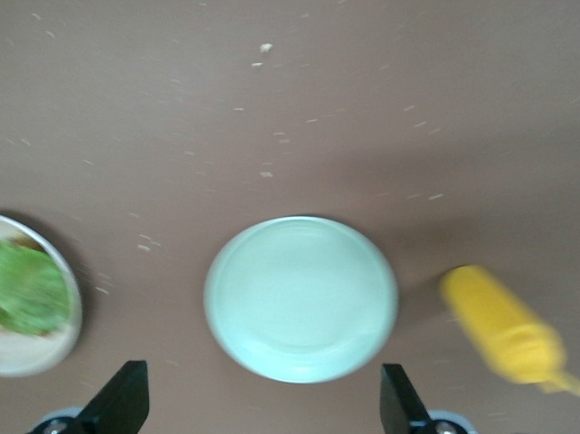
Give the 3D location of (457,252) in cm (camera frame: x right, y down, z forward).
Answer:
(18.3, 3.9, 43.2)

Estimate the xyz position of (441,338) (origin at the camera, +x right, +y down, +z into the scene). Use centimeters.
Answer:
(17.8, 14.3, 46.2)

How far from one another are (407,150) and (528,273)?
0.196 metres

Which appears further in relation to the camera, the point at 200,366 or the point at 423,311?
the point at 200,366

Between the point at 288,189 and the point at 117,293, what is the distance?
9.40 inches

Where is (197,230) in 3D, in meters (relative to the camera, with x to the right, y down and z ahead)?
(-0.101, 0.015, 0.442)

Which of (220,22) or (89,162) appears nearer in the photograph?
(220,22)

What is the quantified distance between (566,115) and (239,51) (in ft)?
1.066

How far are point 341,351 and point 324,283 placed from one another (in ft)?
0.280

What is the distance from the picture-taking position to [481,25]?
371 millimetres

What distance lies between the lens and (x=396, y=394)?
0.404 feet

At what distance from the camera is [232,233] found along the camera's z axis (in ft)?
1.443

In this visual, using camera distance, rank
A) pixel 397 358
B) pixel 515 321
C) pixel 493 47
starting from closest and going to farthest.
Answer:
1. pixel 515 321
2. pixel 493 47
3. pixel 397 358

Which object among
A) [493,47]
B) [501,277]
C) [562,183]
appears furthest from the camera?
[501,277]

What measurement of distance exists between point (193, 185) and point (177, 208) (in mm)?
32

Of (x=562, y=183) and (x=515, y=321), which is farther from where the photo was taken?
(x=562, y=183)

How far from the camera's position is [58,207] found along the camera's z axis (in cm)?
44.3

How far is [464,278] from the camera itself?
405 mm

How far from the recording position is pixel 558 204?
41.1cm

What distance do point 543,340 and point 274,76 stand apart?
0.323m

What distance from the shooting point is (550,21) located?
367 mm

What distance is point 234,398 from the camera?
0.500m

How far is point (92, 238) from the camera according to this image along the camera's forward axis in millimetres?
451
